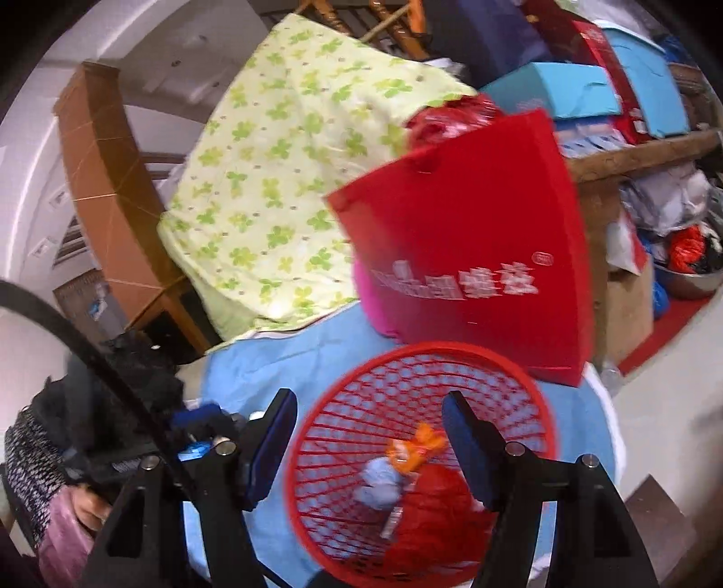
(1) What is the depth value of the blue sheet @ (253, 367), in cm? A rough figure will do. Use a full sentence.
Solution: From where the picture was taken, the blue sheet @ (253, 367) is about 86 centimeters away.
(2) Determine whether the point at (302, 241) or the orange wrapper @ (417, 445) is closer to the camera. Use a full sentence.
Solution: The point at (302, 241) and the orange wrapper @ (417, 445) differ in depth, and the closer of them is the orange wrapper @ (417, 445).
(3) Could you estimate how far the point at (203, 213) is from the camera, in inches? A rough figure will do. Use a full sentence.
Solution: The distance from the camera to the point at (203, 213) is 43 inches.
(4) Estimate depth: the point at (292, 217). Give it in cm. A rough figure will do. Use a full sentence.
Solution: The point at (292, 217) is at a depth of 110 centimeters.
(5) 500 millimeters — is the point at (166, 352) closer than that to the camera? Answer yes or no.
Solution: No
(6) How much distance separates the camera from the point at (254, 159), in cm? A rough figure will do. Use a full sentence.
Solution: The camera sees the point at (254, 159) at a depth of 101 centimeters.
